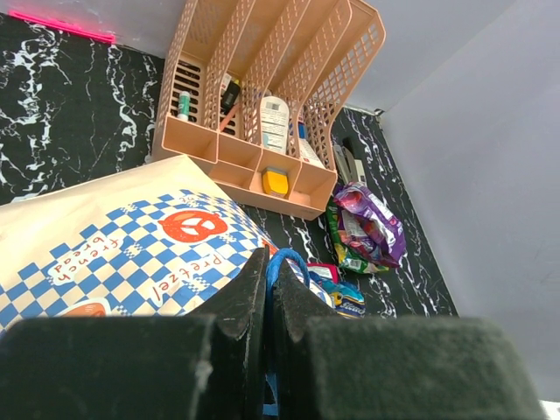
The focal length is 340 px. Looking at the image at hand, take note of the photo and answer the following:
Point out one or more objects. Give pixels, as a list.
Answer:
- thin blue string handle (275,266)

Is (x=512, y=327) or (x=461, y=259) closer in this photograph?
(x=512, y=327)

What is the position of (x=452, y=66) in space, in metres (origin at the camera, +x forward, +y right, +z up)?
(0.885, 0.468, 0.380)

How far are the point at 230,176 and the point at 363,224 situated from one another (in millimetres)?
263

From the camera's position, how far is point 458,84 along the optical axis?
86.9 cm

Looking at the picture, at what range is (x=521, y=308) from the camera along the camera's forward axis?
72.8 cm

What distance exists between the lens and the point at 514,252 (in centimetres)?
74.5

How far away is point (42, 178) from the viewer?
18.06 inches

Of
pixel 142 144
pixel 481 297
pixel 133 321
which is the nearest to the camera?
pixel 133 321

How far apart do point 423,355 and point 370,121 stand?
1.039 metres

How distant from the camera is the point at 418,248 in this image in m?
0.833

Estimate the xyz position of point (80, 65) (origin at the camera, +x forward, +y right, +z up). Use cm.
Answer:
(57.2, -32.7, 24.9)

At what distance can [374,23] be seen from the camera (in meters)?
0.639

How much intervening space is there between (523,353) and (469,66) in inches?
26.75

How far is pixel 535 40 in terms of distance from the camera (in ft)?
2.419

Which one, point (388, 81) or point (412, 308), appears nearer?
point (412, 308)

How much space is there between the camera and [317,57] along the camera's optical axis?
0.651 meters

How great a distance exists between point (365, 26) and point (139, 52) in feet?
1.433
